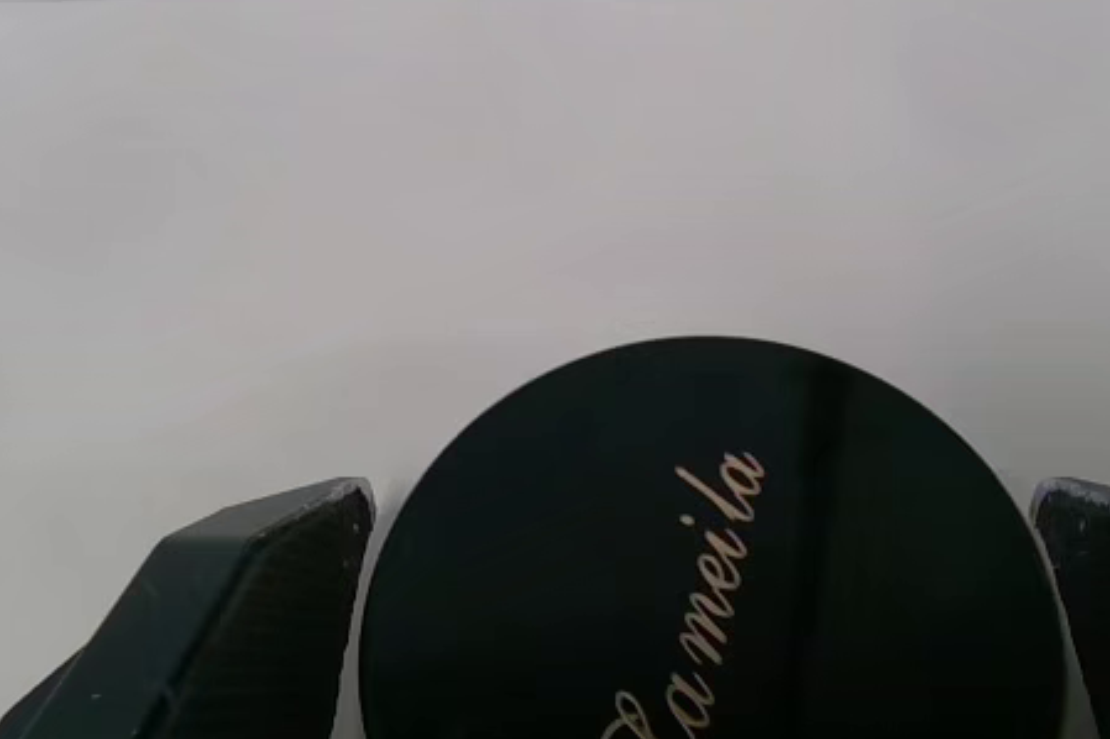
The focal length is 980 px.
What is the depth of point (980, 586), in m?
0.081
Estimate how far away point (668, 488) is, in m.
0.084
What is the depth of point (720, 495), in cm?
8.4
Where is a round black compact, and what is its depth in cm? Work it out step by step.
Location: (718, 666)
Opposite edges: (362, 673), (1061, 673)
Apparent span = 1061 - 362 = 699 px
Physical span ≈ 5.6 cm
Distance from the camera = focal length * physical span / apparent span = 980 * 5.6 / 699 = 7.9 cm
